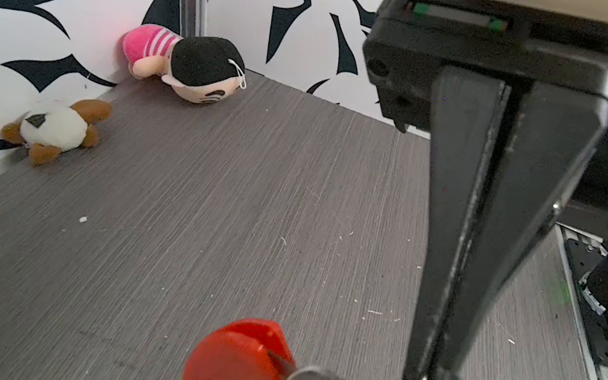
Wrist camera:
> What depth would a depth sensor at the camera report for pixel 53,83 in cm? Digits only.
60.2
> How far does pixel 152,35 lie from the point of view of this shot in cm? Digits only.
66.4
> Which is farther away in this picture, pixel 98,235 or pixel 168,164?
pixel 168,164
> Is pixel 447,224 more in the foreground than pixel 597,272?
yes
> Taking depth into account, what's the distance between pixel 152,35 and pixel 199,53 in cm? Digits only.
9.5
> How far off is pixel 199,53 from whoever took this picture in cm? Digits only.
62.1
